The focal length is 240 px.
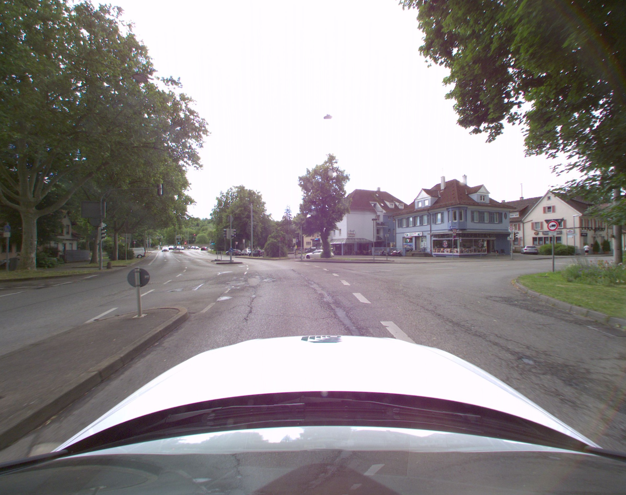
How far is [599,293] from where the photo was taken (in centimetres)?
756

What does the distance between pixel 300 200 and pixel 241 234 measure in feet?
140

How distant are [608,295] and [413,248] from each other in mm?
34542

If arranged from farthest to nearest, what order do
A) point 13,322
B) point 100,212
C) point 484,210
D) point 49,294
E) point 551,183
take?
point 484,210
point 100,212
point 49,294
point 551,183
point 13,322

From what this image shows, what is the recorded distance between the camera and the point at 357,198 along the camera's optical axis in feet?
170

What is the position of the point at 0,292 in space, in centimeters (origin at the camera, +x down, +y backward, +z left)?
(185, -1048, 1300)

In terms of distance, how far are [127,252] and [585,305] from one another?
46214 millimetres

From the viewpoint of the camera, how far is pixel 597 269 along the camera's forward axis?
10.9 metres

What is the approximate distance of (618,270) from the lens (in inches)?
424

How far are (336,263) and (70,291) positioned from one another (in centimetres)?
1772

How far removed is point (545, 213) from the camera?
4140cm

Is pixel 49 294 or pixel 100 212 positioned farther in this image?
pixel 100 212

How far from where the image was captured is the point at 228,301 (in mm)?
7194

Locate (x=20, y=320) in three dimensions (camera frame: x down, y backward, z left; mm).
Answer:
(1691, -5953, 6913)

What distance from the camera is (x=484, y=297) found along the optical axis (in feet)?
23.8

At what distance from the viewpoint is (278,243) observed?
118 feet

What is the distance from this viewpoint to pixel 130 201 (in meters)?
31.5

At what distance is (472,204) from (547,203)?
66.6ft

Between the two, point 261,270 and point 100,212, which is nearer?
point 261,270

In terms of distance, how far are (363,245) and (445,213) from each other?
23.7m

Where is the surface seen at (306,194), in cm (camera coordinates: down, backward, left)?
(-623, -2873, 69)

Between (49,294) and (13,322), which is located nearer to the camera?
(13,322)

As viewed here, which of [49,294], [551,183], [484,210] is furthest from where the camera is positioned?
[484,210]
